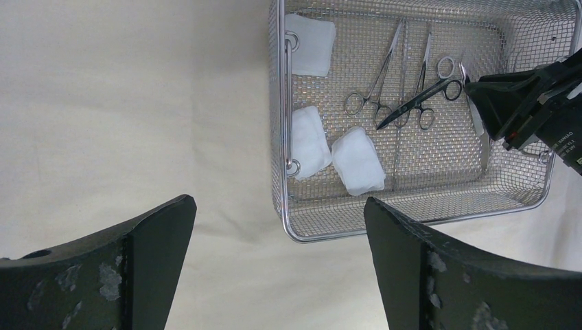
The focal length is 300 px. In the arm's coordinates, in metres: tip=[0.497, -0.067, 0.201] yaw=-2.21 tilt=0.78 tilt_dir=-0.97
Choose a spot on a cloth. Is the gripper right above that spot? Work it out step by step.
Cloth: pixel (316, 31)
Where the gripper would land: (234, 157)
Gap right in the picture ≈ 0.084 m
Gap up in the picture ≈ 0.130 m
Picture right, in the arm's axes = (cos(yaw), sin(yaw)) = (cos(-2.21), sin(-2.21)) = (-0.597, -0.803)
Picture up, in the arm's axes = (-sin(yaw), cos(yaw)) = (0.803, -0.597)
Move = gap right × picture right + gap up × picture up = 0.084 × (-0.597, -0.803) + 0.130 × (0.803, -0.597) = (0.054, -0.145) m
Target = tip + move = (0.497, -0.067) + (0.054, -0.145) = (0.551, -0.212) m
Distance to move = √(0.054² + (-0.145)²) = 0.155 m
Lined up (within 0.02 m)? 0.155 ≥ 0.02, so no
